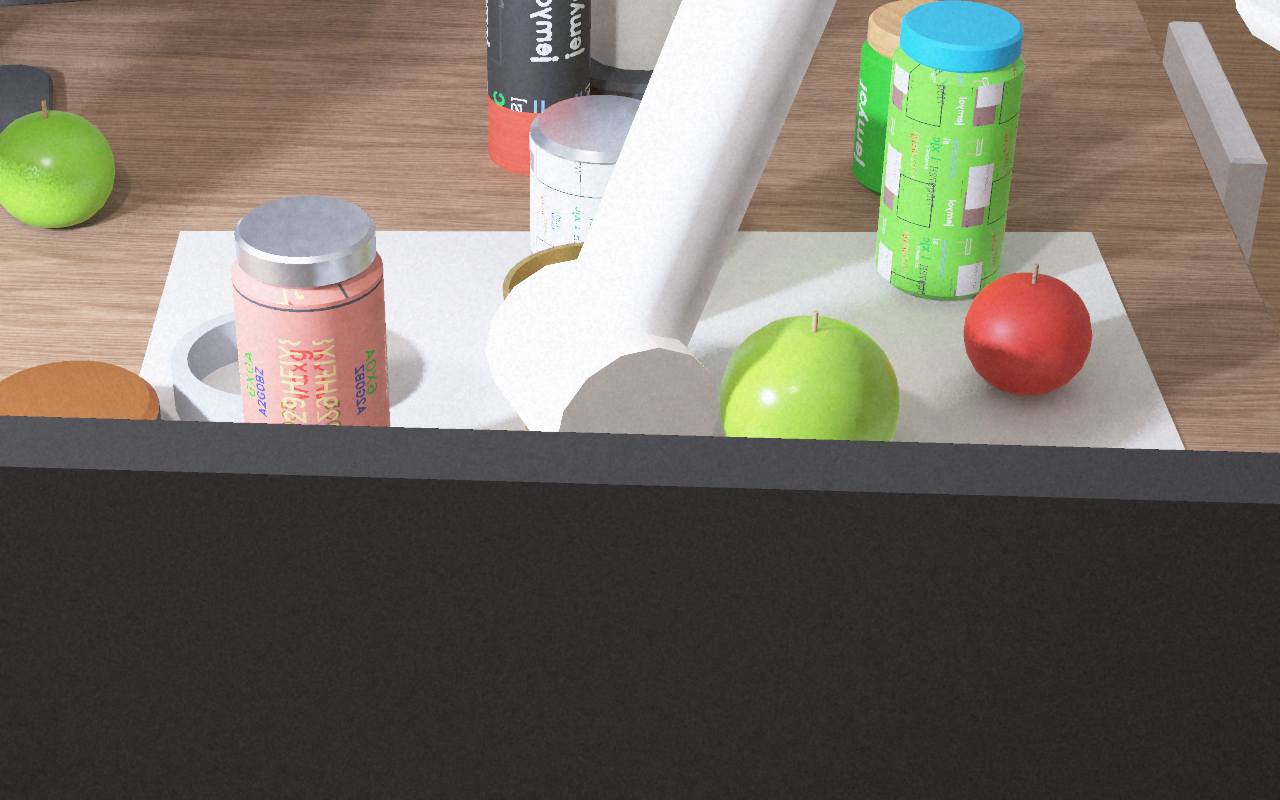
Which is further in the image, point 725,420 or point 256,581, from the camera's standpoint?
point 725,420

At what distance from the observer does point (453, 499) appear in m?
0.491

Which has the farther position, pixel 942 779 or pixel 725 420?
pixel 725 420

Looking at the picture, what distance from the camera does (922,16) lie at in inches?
45.73

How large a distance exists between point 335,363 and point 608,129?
0.799 feet

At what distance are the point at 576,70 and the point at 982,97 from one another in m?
0.266

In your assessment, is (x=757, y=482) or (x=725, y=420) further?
(x=725, y=420)

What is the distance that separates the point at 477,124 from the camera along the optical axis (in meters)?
1.384

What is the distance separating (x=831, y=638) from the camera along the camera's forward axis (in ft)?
1.670

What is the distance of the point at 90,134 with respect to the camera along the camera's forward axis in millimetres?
1240

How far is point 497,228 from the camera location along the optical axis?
4.172 ft

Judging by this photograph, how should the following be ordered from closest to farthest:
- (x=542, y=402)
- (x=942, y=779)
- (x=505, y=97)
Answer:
(x=942, y=779), (x=542, y=402), (x=505, y=97)

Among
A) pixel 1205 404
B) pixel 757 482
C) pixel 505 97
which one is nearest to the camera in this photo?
pixel 757 482

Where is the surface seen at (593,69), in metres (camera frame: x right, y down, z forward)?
(-0.028, -0.200, 1.372)

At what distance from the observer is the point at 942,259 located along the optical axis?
119.1cm

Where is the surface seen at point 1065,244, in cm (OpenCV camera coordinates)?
(23.8, -8.7, 126.8)

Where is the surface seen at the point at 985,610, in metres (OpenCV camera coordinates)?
(0.077, 0.047, 0.504)

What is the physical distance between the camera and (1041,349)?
109.7 cm

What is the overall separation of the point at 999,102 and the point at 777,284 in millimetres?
158

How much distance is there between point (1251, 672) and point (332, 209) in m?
0.539

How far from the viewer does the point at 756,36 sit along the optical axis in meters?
0.776

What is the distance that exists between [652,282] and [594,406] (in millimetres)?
49

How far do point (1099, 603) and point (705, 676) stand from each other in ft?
0.294
